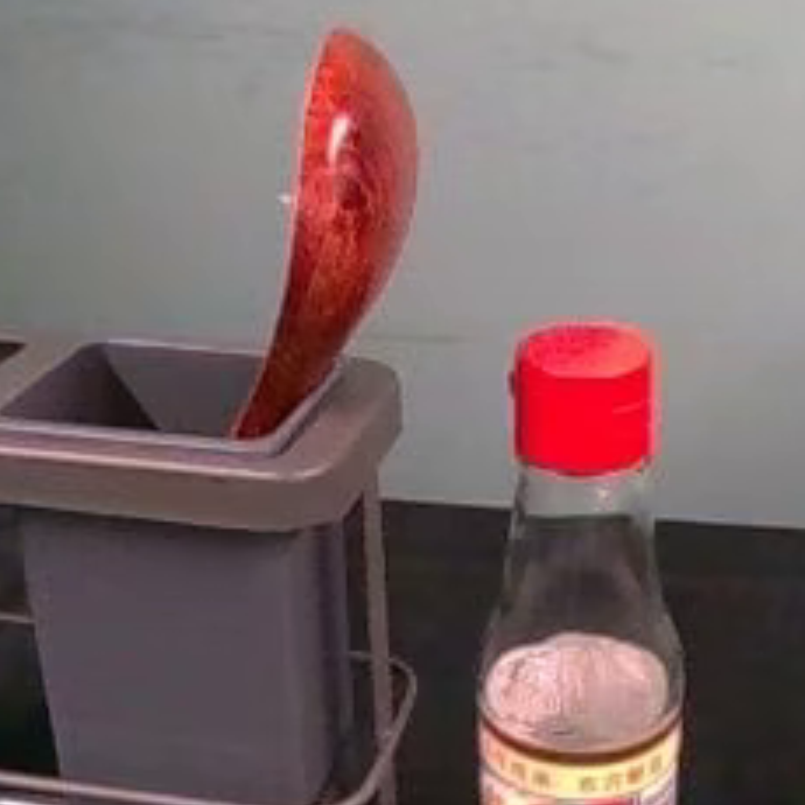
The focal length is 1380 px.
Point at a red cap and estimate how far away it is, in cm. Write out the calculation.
Position in the image: (579, 372)
Edges: (582, 323), (582, 474)
Size in pixels = 474 - 323 = 151 px
Real size ≈ 3.1 cm
Depth = focal length · real size / size in pixels = 1380 · 3.1 / 151 = 28.3 cm
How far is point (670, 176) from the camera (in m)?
0.81
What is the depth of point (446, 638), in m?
0.49
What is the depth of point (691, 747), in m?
0.43
